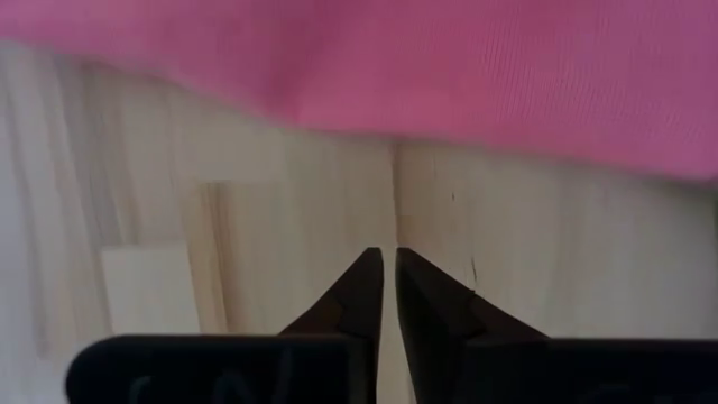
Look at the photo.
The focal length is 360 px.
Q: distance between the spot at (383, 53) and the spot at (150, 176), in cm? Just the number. 11.1
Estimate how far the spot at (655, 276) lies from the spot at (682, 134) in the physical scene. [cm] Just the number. 6.0
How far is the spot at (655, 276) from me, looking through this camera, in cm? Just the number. 15.1
